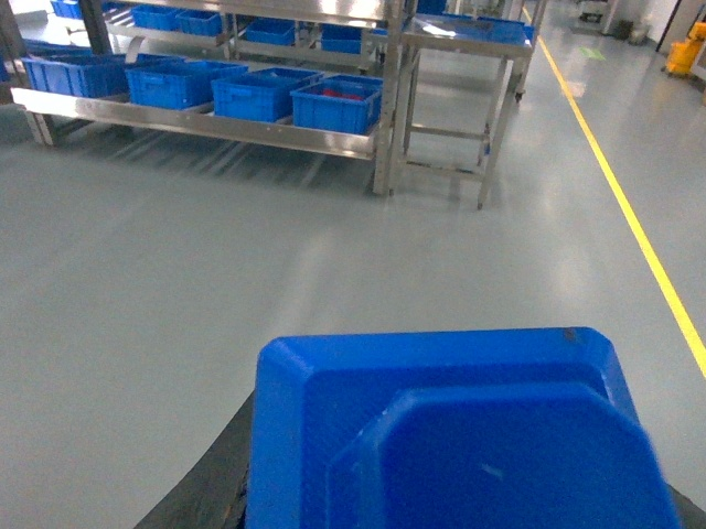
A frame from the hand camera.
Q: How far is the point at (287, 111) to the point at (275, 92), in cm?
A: 16.8 centimetres
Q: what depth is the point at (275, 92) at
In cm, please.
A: 207.5 centimetres
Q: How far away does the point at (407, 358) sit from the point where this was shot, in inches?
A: 2.5 inches
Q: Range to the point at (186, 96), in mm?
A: 2174 millimetres
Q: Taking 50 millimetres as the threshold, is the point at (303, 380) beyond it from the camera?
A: yes
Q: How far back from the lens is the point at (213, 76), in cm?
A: 239.4 centimetres
